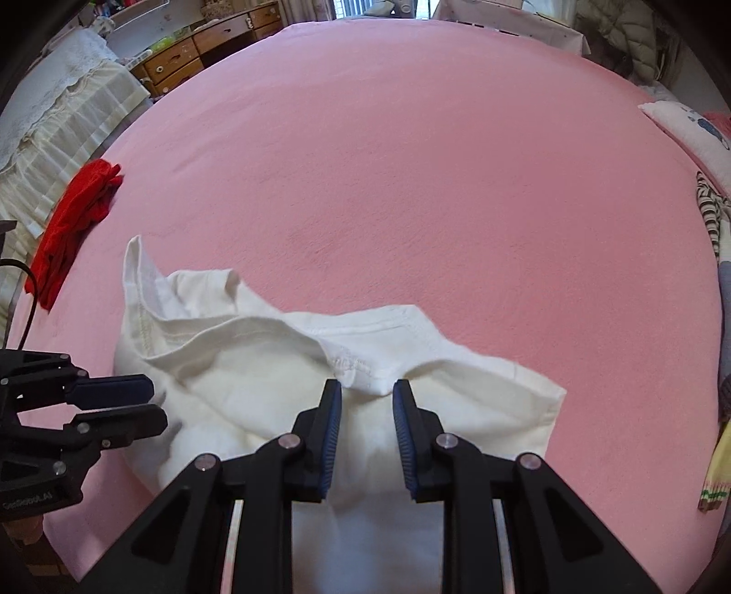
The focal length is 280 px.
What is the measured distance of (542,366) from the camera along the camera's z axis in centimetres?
15.3

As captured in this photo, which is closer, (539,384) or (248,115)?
(539,384)

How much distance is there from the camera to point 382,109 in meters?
0.258

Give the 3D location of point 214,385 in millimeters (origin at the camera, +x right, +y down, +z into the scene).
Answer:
(-87, 39, 143)

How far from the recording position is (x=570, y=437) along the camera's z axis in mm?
135

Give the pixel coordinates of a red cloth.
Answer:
(76, 220)

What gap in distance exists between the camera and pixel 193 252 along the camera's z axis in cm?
20.5

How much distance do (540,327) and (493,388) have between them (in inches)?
2.49

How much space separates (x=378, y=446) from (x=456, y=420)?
40mm

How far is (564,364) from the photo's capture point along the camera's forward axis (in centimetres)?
15.2

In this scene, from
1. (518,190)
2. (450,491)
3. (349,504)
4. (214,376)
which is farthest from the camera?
(518,190)

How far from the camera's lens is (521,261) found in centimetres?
17.9

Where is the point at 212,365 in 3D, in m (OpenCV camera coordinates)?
(-0.089, 0.029, 0.147)

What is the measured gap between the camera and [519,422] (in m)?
0.127

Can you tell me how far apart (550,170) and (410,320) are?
221 millimetres

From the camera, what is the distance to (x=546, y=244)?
0.601 ft

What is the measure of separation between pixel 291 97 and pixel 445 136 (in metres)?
0.224

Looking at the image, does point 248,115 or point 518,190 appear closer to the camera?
point 518,190
